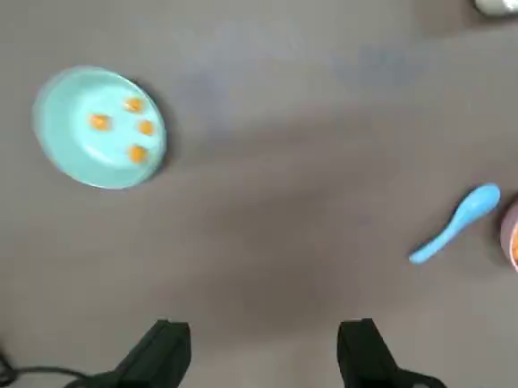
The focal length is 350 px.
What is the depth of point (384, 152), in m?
0.441
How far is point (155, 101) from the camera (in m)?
0.389
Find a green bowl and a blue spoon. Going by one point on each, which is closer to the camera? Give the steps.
Green bowl: pixel (92, 156), depth ≈ 39.4 cm
Blue spoon: pixel (481, 200), depth ≈ 46.4 cm
Comparison: 39.4 < 46.4
Answer: green bowl
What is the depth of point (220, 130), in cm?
40.9
